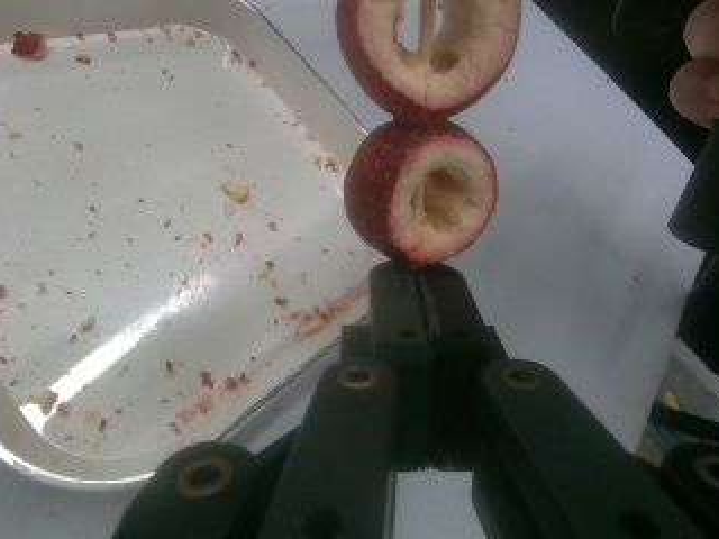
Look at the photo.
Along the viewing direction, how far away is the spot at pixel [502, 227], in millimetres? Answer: About 237mm.
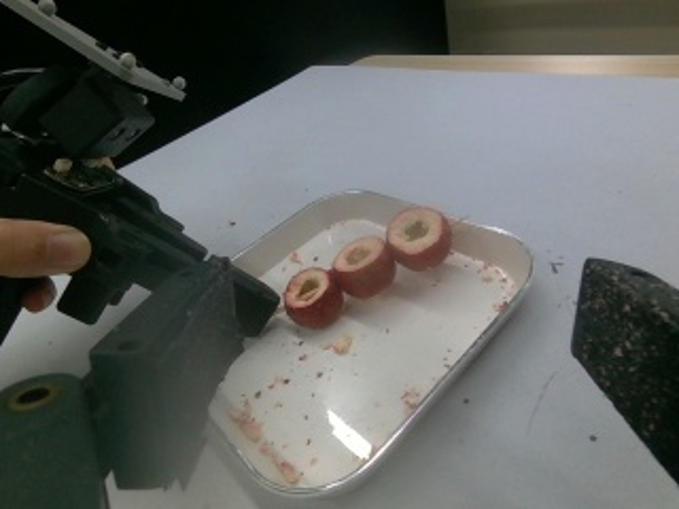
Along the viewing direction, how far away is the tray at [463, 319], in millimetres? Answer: About 202mm.
